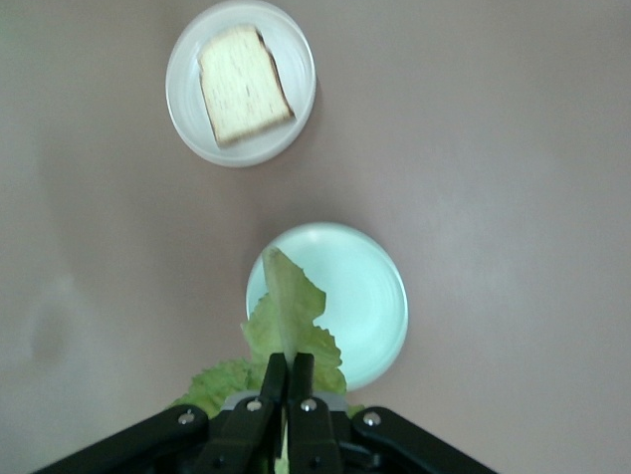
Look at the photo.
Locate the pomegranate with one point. No pomegranate visible
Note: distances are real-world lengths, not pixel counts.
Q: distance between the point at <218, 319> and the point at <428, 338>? 276 millimetres
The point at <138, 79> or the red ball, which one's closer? No red ball in view
